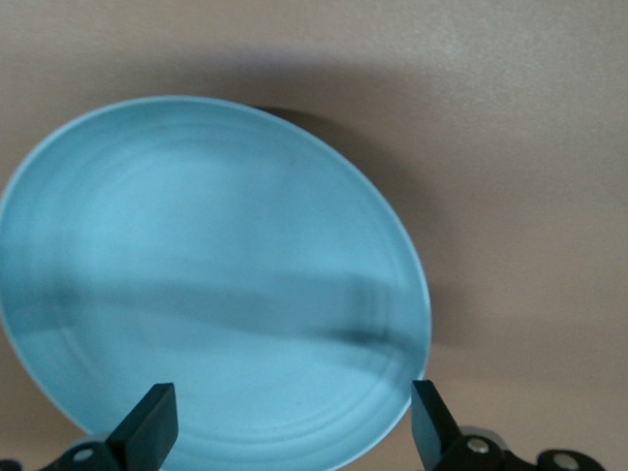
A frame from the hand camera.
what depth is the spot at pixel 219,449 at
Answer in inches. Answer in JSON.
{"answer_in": 8.4}
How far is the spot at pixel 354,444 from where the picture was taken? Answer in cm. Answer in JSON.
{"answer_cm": 19.1}
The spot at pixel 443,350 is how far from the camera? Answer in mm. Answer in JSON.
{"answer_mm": 192}
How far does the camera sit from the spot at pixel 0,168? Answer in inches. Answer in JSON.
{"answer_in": 7.4}
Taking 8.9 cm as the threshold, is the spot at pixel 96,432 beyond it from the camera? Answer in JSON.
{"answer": true}
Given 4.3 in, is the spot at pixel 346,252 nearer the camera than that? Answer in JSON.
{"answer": false}
